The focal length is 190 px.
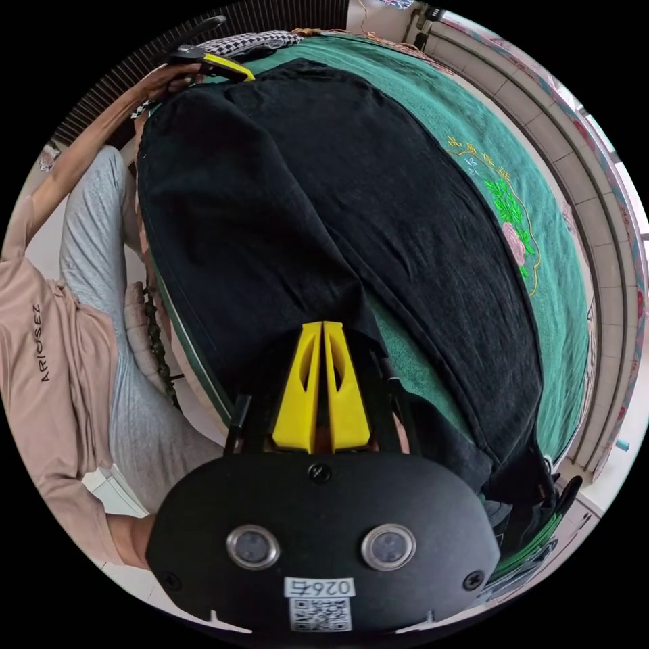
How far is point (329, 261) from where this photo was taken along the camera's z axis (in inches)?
6.62

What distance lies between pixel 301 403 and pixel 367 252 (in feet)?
0.509

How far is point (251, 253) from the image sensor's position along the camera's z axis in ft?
0.560

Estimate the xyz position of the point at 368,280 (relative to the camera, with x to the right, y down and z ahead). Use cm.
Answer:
(4.5, -4.8, 17.6)

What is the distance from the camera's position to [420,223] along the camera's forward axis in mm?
171

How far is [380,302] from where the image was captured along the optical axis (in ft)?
0.590

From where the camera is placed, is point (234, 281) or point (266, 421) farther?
point (234, 281)

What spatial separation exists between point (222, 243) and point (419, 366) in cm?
24.3

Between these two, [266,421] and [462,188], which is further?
[462,188]

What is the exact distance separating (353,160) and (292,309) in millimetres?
184

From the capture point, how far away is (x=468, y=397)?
183mm

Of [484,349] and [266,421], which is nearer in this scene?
[266,421]

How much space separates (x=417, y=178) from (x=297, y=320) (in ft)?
0.716

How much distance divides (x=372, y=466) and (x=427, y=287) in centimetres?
18.4

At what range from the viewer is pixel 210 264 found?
17.0 cm

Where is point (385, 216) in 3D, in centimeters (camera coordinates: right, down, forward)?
(6.6, -11.7, 17.1)

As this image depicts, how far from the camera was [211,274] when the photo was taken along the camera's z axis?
0.171 m

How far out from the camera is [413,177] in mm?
166

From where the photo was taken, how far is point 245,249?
0.559ft

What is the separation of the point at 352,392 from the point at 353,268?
13.3 centimetres

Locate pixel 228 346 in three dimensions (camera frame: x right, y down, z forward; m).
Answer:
(-0.092, 0.016, 0.173)
